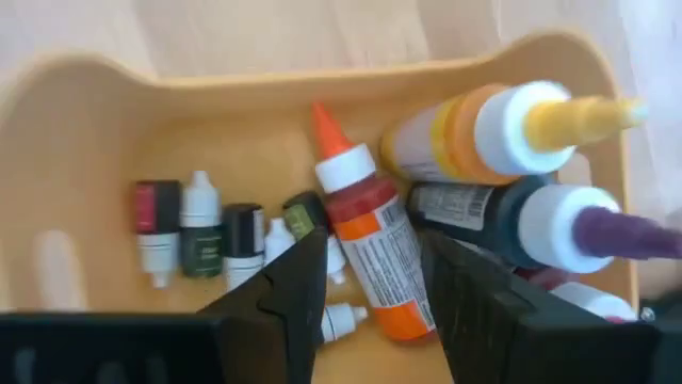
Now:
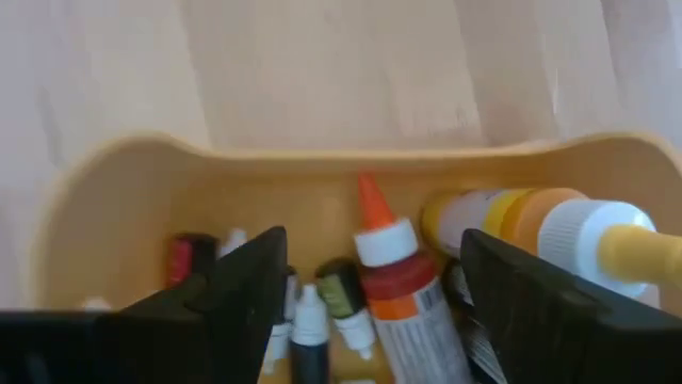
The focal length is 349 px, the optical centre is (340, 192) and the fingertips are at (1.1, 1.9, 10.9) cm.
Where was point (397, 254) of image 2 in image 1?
[356, 176]
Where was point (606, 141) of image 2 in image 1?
[538, 41]
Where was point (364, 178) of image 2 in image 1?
[318, 104]
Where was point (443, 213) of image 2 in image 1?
[398, 136]
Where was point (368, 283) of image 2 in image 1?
[331, 208]
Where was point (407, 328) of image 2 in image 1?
[372, 244]
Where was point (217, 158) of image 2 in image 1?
[164, 87]
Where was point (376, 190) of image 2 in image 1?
[330, 116]
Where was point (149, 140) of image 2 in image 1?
[84, 60]
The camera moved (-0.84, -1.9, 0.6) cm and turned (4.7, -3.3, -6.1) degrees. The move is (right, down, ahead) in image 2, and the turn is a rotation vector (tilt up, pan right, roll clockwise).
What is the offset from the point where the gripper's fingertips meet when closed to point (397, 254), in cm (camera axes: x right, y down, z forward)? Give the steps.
Same point in image 1: (356, 176)
Lens distortion: small
Without the rotation = (356, 176) rotated by (-4.7, 3.3, 6.1) degrees = (376, 207)
Disparity in y = 207 − 254 = -47 px
Pixels from centre = 207 − 192 = 15 px
Depth = (focal length × move down − pixels from centre × move ahead) / disparity = (349 × (-1.9) − 15 × 0.6) / (-47) = (-663.1 − 9) / (-47) = -672.1 / (-47) = 14.3 cm
Right of the camera = (x − centre x) × depth / focal length = (397 − 340) × 14.3 / 349 = 2.3 cm
Down from the camera = (y − centre y) × depth / focal length = (254 − 192) × 14.3 / 349 = 2.5 cm
From the fingertips = (right, down, depth) − fingertips = (2.3, 2.5, 14.3) − (1.1, 1.9, 10.9) = (1.2, 0.6, 3.4) cm
Between the fingers? no
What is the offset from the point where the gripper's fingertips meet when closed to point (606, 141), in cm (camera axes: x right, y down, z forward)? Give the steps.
Same point in image 1: (538, 41)
Lens distortion: small
Without the rotation = (538, 41) rotated by (-4.7, 3.3, 6.1) degrees = (573, 92)
Disparity in y = 92 − 141 = -49 px
Pixels from centre = 92 − 192 = -100 px
Depth = (focal length × move down − pixels from centre × move ahead) / disparity = (349 × (-1.9) − (-100) × 0.6) / (-49) = (-663.1 − (-60)) / (-49) = -603.1 / (-49) = 12.3 cm
Right of the camera = (x − centre x) × depth / focal length = (606 − 340) × 12.3 / 349 = 9.4 cm
Down from the camera = (y − centre y) × depth / focal length = (141 − 192) × 12.3 / 349 = -1.8 cm
From the fingertips = (right, down, depth) − fingertips = (9.4, -1.8, 12.3) − (1.1, 1.9, 10.9) = (8.3, -3.7, 1.4) cm
Between the fingers? no
